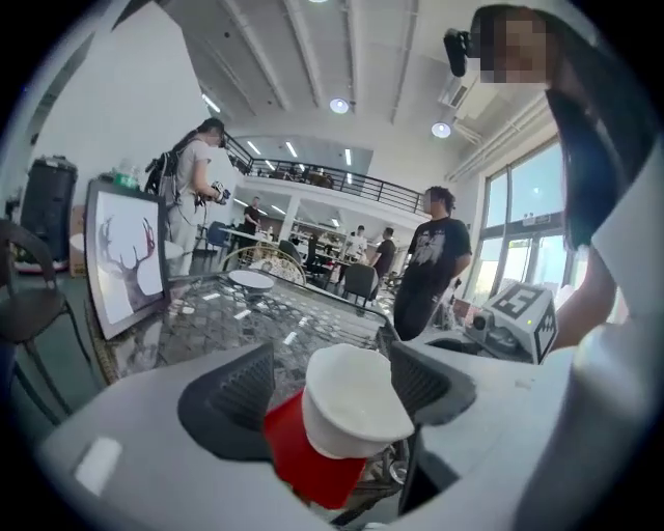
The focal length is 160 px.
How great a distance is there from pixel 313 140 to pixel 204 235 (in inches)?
176.01

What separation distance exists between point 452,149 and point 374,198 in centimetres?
329.3

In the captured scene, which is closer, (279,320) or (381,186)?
(279,320)

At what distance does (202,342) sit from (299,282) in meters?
0.821

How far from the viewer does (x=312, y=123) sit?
161.00 inches

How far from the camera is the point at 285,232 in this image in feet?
15.617

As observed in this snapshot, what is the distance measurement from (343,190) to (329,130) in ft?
6.995

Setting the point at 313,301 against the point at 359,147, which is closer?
the point at 313,301

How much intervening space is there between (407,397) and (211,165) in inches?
154.62

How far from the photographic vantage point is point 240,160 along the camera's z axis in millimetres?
4241

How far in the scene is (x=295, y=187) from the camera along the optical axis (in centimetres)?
449.7

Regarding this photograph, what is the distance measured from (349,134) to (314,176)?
1.785 m

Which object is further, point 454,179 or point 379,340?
point 454,179

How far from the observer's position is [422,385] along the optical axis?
5.2 cm

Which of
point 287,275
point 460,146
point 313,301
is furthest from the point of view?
point 460,146

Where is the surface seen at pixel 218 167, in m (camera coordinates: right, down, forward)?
(-2.414, -2.093, 2.528)

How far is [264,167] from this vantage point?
15.975 ft

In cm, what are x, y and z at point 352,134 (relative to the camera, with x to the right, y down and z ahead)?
(59.3, -421.4, 408.4)

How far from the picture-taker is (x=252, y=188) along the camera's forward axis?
15.165 feet

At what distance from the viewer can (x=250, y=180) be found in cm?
457.7

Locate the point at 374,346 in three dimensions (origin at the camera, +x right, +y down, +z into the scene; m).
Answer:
(0.100, 0.198, 0.357)

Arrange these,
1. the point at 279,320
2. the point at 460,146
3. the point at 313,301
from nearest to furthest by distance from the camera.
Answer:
the point at 279,320
the point at 313,301
the point at 460,146

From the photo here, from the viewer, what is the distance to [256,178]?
453.9 centimetres
